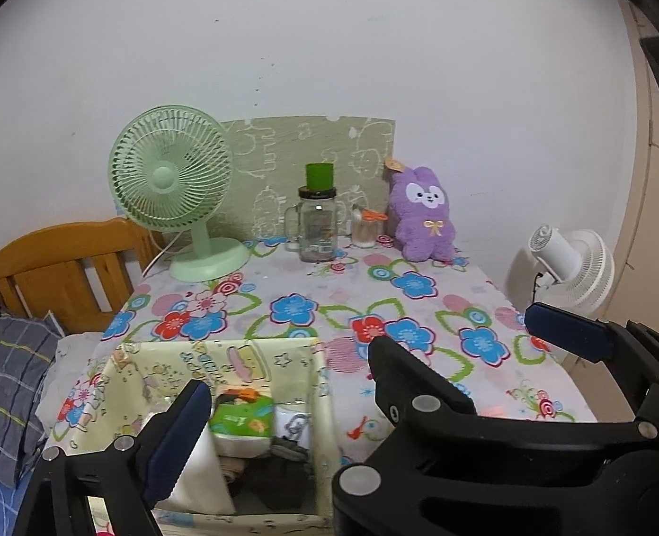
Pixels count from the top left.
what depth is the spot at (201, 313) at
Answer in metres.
0.422m.
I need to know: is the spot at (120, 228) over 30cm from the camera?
Yes.
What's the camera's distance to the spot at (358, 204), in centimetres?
67.6cm.
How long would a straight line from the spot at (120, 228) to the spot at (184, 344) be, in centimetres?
54.4cm.
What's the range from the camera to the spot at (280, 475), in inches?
6.9in.
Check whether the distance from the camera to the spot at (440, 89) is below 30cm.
No.
